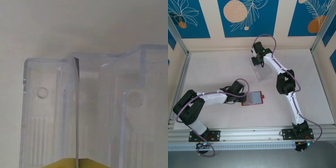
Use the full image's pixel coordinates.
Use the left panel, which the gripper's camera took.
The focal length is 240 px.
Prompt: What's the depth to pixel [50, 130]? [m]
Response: The depth at pixel [50, 130] is 0.153 m.

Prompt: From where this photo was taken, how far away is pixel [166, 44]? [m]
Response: From where the picture was taken, pixel [166, 44] is about 0.160 m away.

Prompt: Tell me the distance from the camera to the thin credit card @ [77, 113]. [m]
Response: The distance from the camera to the thin credit card @ [77, 113] is 0.155 m.

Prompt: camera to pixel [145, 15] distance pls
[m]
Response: Measured from the camera, pixel [145, 15] is 0.160 m away.

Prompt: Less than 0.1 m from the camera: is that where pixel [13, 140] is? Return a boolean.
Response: False

